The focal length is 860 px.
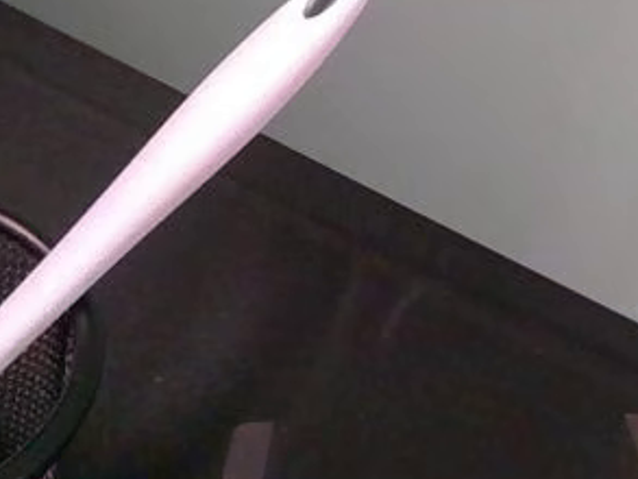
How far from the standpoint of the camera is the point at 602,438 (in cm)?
34.8

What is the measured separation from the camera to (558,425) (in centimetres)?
34.6

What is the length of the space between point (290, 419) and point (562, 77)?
1.462 ft

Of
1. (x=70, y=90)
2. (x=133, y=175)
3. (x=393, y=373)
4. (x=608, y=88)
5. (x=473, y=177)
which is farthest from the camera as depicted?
(x=473, y=177)

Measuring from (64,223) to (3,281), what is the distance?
15.7 cm

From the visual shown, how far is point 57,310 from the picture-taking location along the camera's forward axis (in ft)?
0.580

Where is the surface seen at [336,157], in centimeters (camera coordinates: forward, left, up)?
(78.9, -1.7, 7.6)

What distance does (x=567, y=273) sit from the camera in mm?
767

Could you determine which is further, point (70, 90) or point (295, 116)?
point (295, 116)

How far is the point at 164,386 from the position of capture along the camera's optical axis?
316mm

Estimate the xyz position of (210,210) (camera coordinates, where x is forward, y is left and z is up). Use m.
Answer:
(0.372, 0.046, 0.013)

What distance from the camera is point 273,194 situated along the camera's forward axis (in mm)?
388

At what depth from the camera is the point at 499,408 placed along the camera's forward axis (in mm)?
344

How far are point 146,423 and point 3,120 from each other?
0.498 ft

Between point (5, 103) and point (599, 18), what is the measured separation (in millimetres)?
443

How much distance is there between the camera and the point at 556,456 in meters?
0.337

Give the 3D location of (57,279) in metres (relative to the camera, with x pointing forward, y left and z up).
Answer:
(0.175, 0.051, -0.007)

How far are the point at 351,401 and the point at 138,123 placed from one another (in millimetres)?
160

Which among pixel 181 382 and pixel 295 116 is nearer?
pixel 181 382

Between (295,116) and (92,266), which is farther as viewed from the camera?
(295,116)

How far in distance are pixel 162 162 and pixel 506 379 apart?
22.2cm

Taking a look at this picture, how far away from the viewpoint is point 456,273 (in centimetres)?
38.6

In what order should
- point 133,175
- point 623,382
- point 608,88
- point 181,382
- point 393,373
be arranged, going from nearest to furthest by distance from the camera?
point 133,175 → point 181,382 → point 393,373 → point 623,382 → point 608,88
